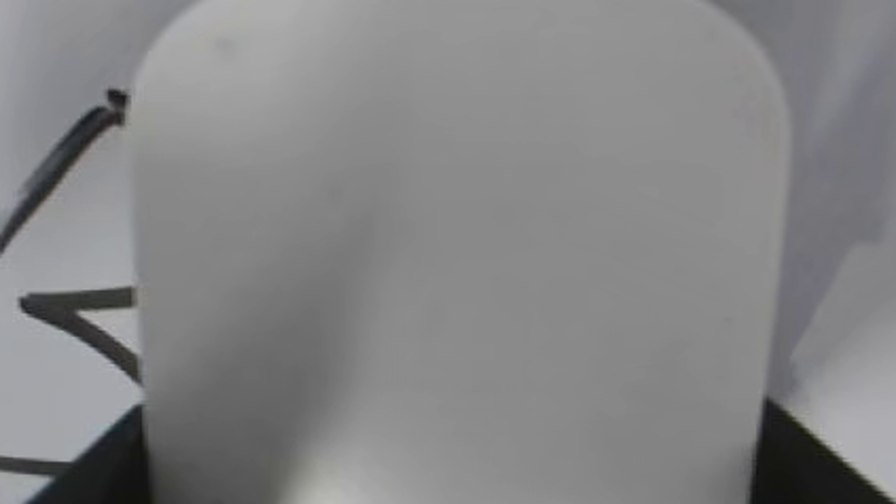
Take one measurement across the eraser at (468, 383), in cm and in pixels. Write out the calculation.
True size: about 5.9 cm
Edges: (145, 383), (763, 383)
Size in pixels = 763 - 145 = 618 px
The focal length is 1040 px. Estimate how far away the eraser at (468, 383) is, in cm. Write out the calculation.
Depth = focal length * true size / size in pixels = 1040 * 5.9 / 618 = 9.9 cm
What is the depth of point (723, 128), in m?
0.09
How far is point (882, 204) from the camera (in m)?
0.14
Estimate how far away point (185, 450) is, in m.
0.10
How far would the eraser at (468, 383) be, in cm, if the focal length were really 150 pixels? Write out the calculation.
Depth = focal length * true size / size in pixels = 150 * 5.9 / 618 = 1.4 cm
